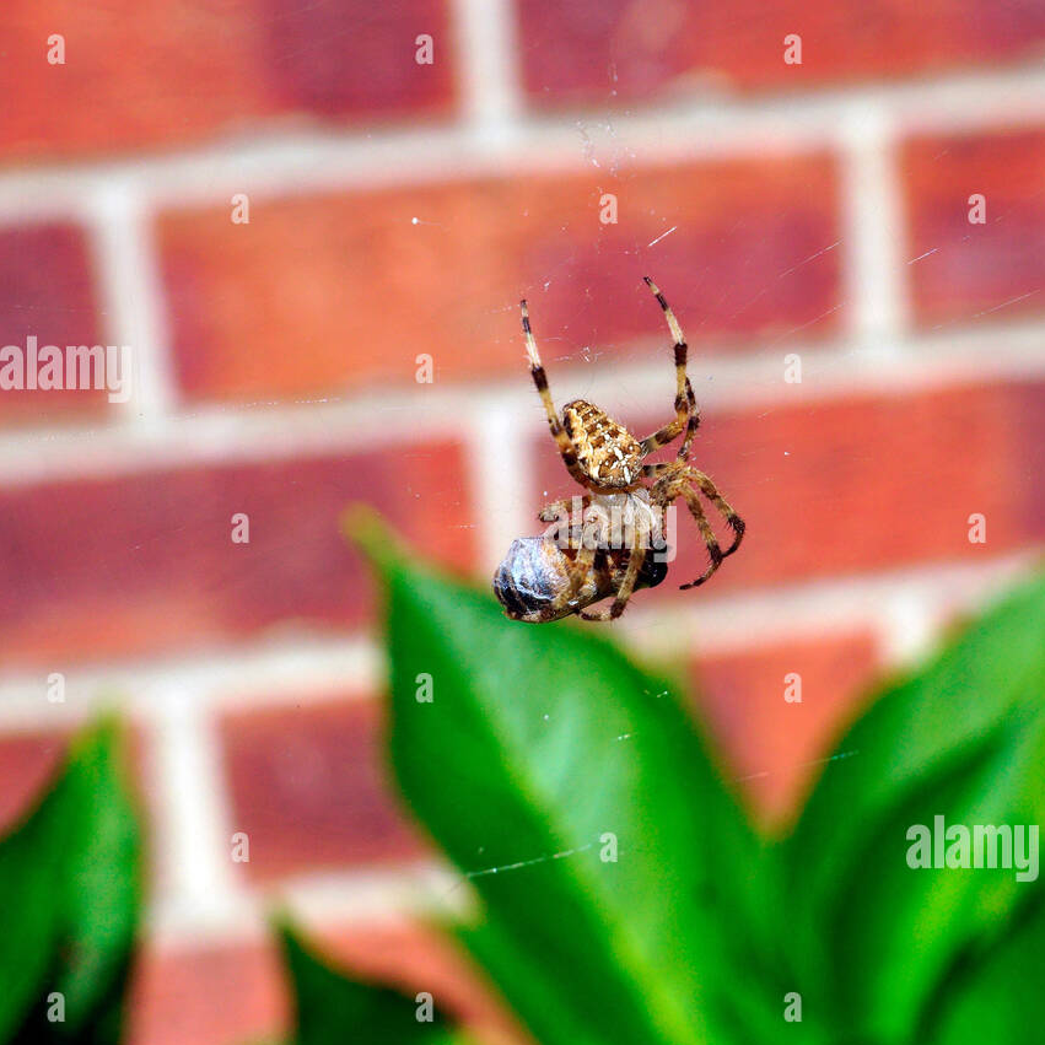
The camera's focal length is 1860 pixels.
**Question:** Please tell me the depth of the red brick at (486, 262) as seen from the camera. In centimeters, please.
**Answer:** 55.0 cm

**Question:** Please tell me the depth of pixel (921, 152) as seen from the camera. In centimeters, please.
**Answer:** 55.4 cm

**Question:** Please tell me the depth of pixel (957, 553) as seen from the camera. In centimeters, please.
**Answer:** 57.7 cm

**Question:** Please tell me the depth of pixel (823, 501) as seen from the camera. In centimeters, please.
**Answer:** 57.0 cm

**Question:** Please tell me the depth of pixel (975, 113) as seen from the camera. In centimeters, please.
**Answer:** 55.2 cm

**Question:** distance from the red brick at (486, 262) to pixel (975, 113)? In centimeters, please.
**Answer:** 15.2 cm

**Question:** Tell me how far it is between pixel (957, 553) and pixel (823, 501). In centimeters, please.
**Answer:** 4.6 cm

